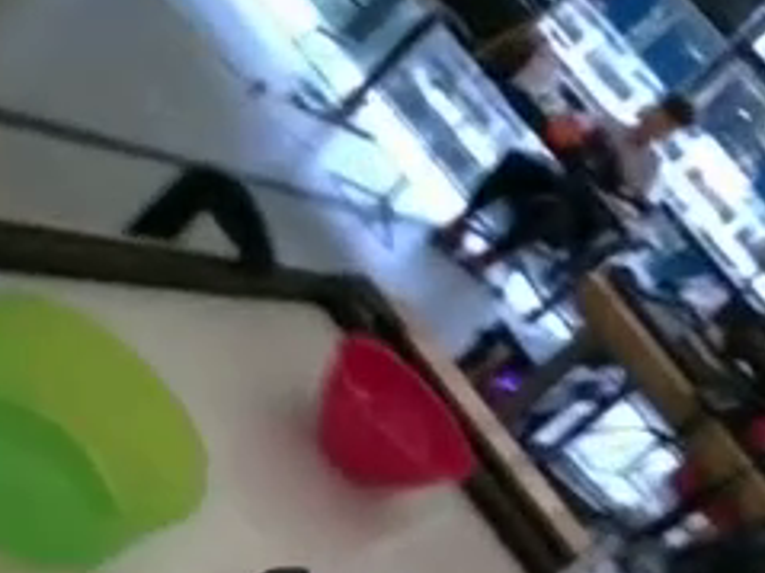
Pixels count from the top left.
The nearer to the camera, of the magenta-red bowl located at 392,414 and the lime-green bowl located at 49,430, is the lime-green bowl.
The width across the magenta-red bowl located at 392,414 works out to 9.8 centimetres.
